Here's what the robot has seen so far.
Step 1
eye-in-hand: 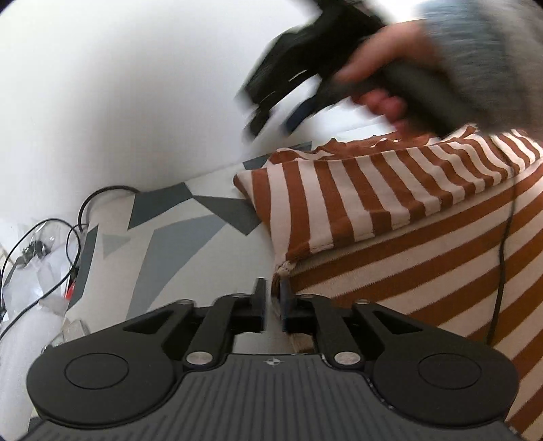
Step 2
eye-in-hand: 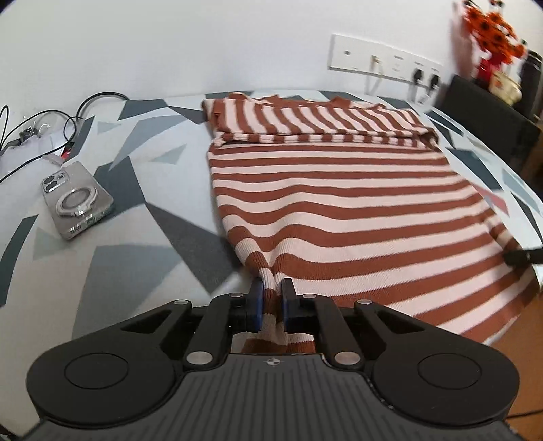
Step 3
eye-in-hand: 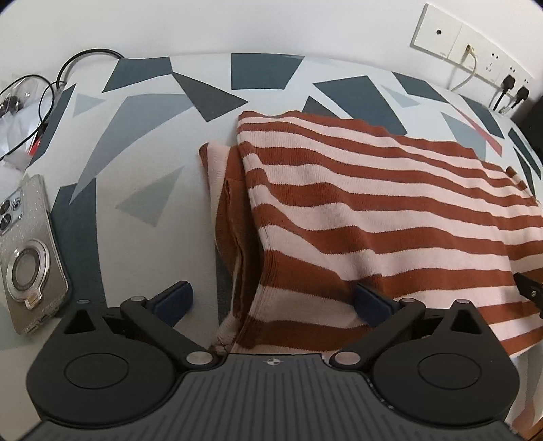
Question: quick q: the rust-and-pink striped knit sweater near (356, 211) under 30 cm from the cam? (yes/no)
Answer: Yes.

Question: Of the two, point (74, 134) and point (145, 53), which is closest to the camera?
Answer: Point (74, 134).

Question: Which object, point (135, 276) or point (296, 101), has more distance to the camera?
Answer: Point (296, 101).

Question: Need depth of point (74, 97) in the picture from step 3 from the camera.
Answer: 24.4 cm.

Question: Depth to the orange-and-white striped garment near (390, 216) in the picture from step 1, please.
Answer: 18.7 cm.

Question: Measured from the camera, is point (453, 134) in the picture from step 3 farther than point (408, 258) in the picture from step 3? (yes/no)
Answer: Yes.

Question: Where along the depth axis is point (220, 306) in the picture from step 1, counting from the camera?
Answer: 9.1 cm.

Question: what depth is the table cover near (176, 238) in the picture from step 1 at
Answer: 26.1 cm.

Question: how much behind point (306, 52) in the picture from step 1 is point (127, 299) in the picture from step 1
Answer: 6.1 cm.

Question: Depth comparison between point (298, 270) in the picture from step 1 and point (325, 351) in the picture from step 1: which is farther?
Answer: Point (298, 270) in the picture from step 1.

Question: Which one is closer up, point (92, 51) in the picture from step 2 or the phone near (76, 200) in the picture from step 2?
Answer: The phone near (76, 200) in the picture from step 2.

